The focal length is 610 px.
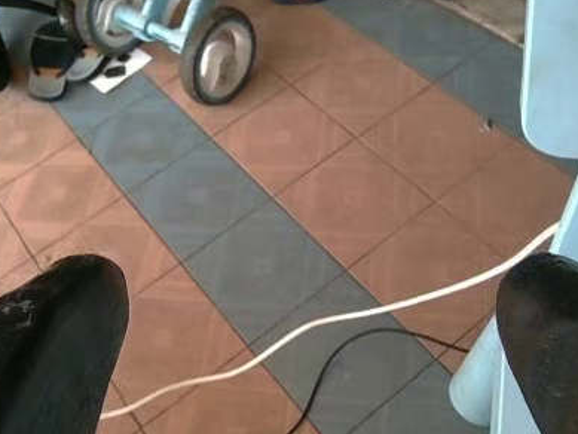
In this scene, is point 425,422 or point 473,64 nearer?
point 425,422

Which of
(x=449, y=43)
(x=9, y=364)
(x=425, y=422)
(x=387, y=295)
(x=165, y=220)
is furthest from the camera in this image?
(x=449, y=43)

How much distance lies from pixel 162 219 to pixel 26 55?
1.872ft

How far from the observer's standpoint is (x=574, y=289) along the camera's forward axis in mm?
83

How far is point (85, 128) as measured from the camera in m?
1.19

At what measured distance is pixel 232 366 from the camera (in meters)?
0.90

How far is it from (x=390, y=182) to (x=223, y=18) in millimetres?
404

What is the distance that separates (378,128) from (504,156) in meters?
0.22

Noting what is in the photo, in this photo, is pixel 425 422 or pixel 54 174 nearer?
pixel 425 422

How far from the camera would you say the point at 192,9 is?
1126mm

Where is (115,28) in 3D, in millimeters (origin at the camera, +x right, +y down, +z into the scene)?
(-347, -373, 1225)

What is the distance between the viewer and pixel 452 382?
831mm

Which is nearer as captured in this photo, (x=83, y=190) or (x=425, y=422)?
(x=425, y=422)

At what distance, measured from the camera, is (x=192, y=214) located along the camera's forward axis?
1.05 metres

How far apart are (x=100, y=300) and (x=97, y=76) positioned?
1268mm

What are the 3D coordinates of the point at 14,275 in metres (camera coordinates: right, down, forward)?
(-0.474, 0.101, 1.029)

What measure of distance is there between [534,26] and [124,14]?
99.4cm

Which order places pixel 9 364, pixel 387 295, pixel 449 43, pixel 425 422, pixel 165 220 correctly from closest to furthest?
pixel 9 364 → pixel 425 422 → pixel 387 295 → pixel 165 220 → pixel 449 43

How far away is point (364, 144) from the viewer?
1086mm

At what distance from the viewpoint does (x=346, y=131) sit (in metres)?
1.11

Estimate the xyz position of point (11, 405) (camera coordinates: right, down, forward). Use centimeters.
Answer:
(-2.8, 1.9, 6.0)

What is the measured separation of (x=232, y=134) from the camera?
3.730ft

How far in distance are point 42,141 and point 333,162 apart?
0.57 m
